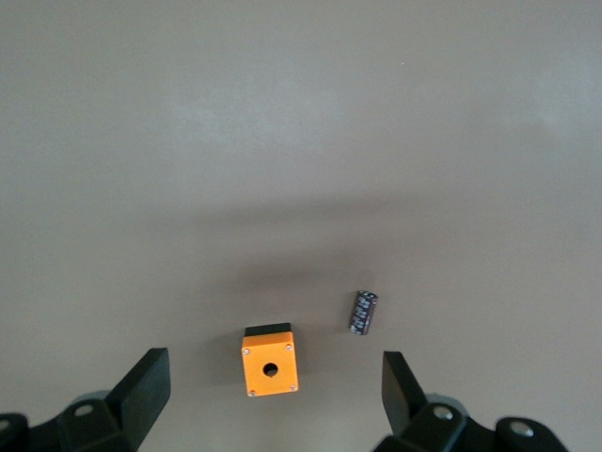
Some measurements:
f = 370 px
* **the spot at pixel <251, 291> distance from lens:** 55.2 cm.
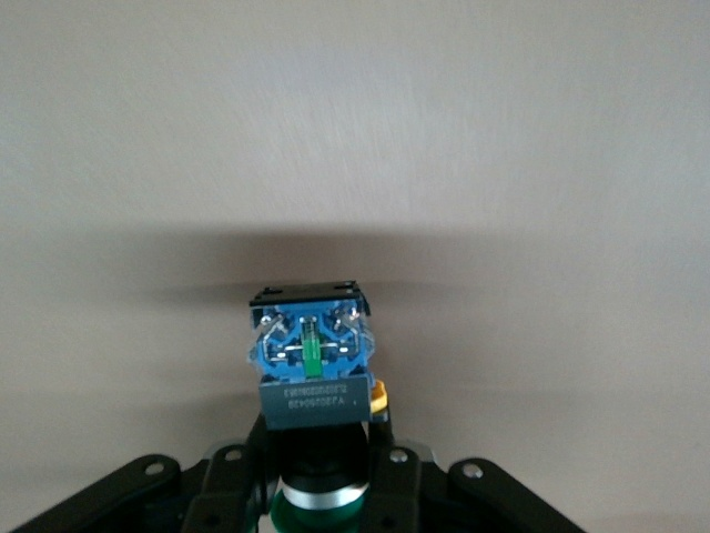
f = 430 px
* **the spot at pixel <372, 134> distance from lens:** 15.8 cm.
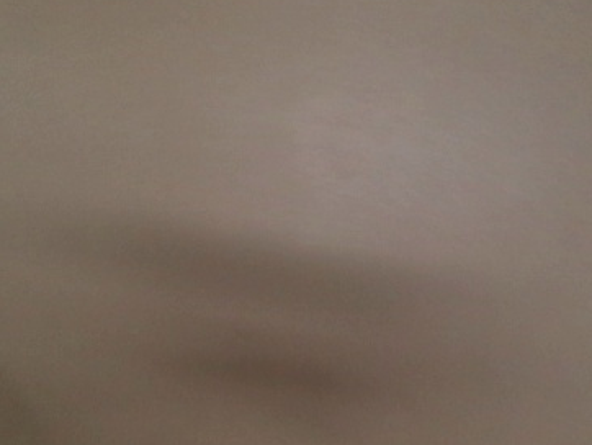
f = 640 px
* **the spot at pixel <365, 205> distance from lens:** 46.6 cm.
